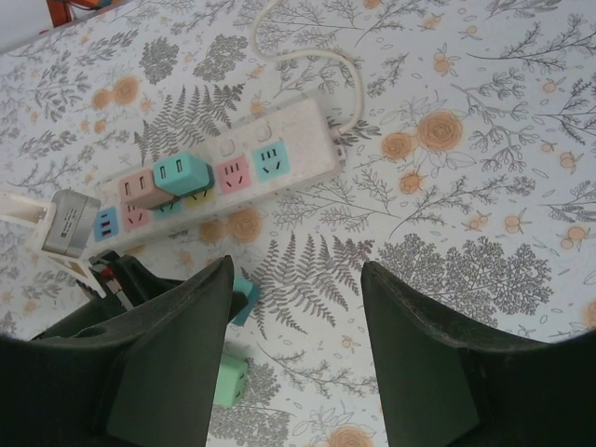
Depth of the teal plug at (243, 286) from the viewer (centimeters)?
Roughly 35.5 centimeters from the viewpoint.
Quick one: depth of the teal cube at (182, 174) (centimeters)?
It's about 33.6 centimeters away.
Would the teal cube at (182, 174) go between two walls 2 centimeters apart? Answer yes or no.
no
